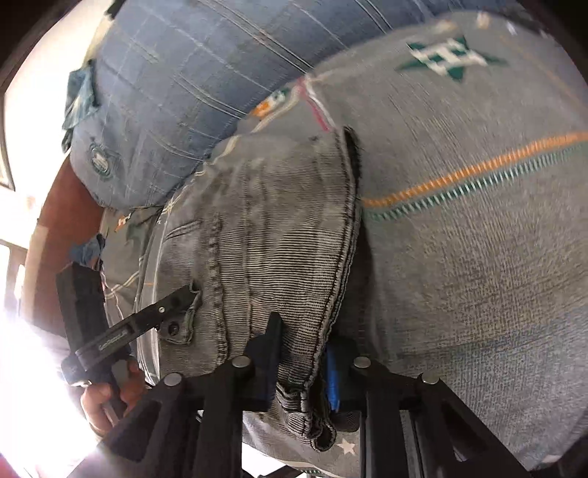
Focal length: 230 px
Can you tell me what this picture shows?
A wide-angle view of a black gripper at a crumpled dark grey garment lying on a grey cloth with stitched stripes and stars, with a blue cushion-like fabric behind and a hand at the left.
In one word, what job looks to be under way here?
Folding
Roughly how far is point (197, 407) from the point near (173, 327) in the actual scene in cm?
13.8 centimetres
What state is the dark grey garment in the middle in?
Crumpled and bunched up
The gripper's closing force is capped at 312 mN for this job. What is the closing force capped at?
312 mN
